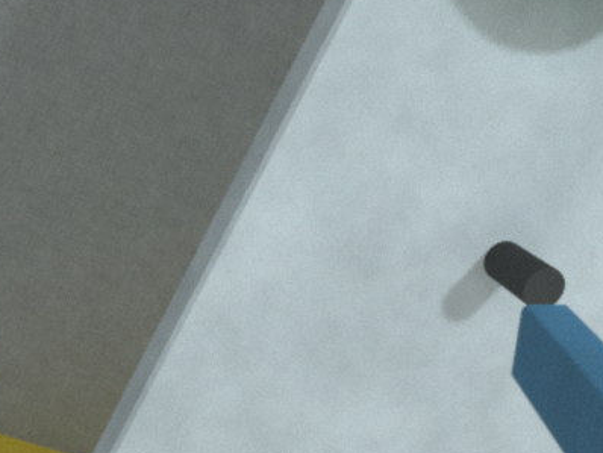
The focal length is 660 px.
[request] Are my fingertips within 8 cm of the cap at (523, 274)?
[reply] No.
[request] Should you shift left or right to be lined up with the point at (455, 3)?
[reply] Right.
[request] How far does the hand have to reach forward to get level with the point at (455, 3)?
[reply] 15.7 cm.
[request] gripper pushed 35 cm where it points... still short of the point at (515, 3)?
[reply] No.
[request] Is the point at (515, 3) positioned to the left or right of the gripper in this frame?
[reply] Right.
